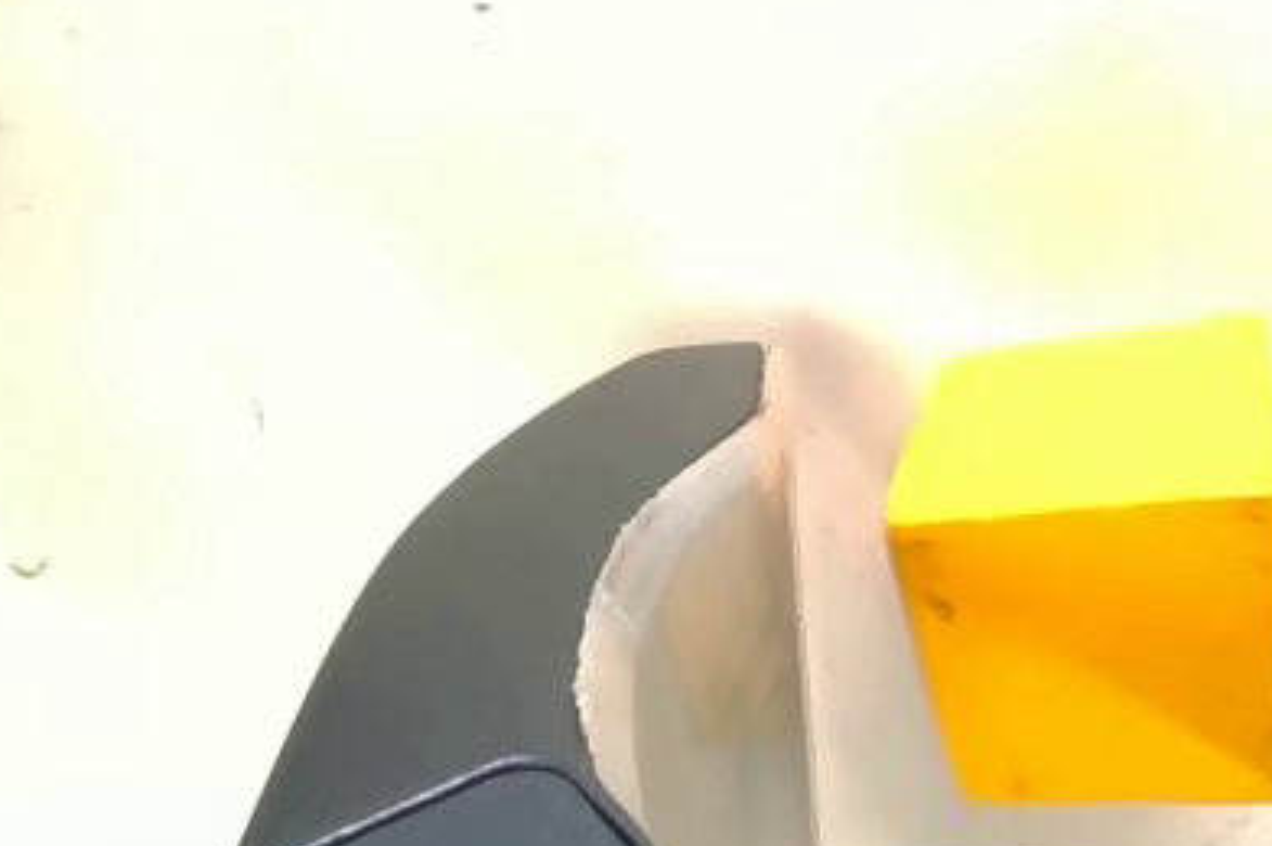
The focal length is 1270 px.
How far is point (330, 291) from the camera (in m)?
0.187
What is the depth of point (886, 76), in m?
0.148
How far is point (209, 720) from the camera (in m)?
0.251
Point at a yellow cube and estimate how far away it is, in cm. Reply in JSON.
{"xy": [1091, 489], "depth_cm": 12.9}
